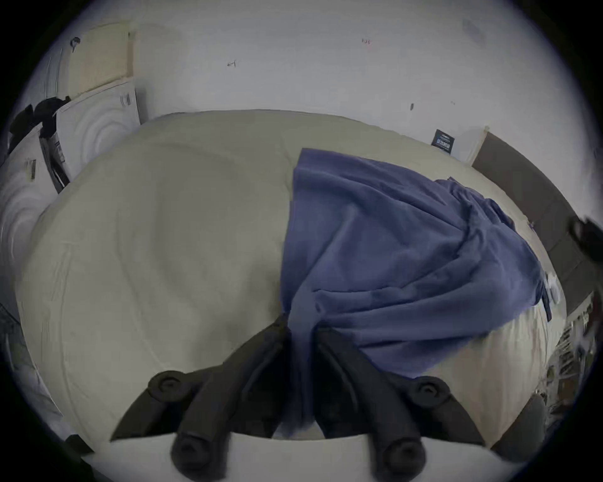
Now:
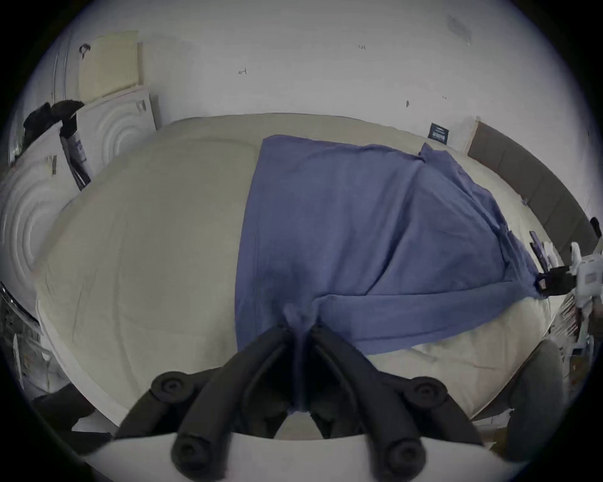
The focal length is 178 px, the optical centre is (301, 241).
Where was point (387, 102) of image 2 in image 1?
[389, 104]
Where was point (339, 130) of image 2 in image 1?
[328, 132]
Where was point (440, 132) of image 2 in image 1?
[445, 140]
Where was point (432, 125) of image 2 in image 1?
[437, 132]
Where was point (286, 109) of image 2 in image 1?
[277, 106]
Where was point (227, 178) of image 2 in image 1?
[158, 209]
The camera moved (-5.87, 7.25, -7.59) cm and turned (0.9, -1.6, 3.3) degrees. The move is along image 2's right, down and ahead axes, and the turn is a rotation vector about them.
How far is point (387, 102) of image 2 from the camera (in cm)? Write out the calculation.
Same point in image 1: (389, 104)
Lens distortion: too large to triangulate
Estimated depth ≈ 76.3 cm
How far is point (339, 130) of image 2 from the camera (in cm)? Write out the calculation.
Same point in image 1: (328, 132)
Lens distortion: too large to triangulate
Estimated depth ≈ 54.3 cm
